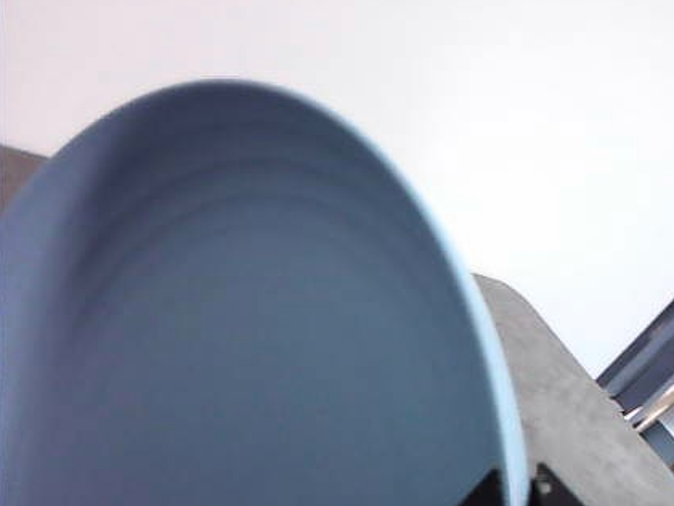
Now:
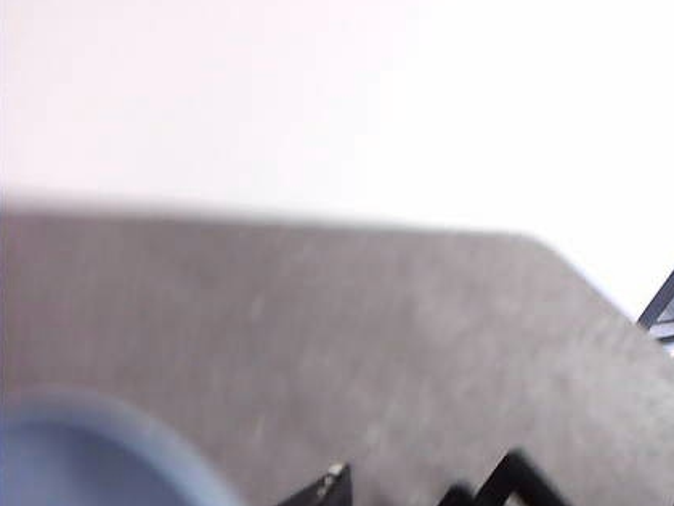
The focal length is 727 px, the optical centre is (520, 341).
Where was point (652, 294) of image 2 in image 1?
[603, 368]
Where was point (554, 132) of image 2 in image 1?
[550, 188]
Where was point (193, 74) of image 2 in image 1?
[224, 53]
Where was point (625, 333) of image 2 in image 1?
[587, 394]
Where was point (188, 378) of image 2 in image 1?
hidden
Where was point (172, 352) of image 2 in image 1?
hidden
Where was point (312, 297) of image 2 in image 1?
hidden
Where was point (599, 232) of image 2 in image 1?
[570, 294]
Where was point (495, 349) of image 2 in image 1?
hidden
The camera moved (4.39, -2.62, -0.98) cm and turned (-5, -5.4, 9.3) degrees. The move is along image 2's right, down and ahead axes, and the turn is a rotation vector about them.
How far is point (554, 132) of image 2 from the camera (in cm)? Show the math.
Match in image 1: (550, 188)
Lens distortion: small
Corrected for the turn = (550, 188) rotated by (5, 5.4, -9.3) degrees = (589, 111)
Disparity in x = 589 - 554 = 35 px
Pixels from centre = 589 - 520 = 69 px
Depth = (focal length · move right - pixels from centre · move ahead) / disparity = (727 · 4.39 - 69 · (-0.98)) / 35 = (3191.53 - (-67.62)) / 35 = 3259.15 / 35 = 93.1 cm
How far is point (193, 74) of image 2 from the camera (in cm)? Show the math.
Match in image 1: (224, 53)
Lens distortion: small
Corrected for the turn = (224, 53) rotated by (5, 5.4, -9.3) degrees = (245, 36)
Disparity in x = 245 - 193 = 52 px
Pixels from centre = 245 - 520 = -275 px
Depth = (focal length · move right - pixels from centre · move ahead) / disparity = (727 · 4.39 - (-275) · (-0.98)) / 52 = (3191.53 - 269.5) / 52 = 2922.03 / 52 = 56.2 cm
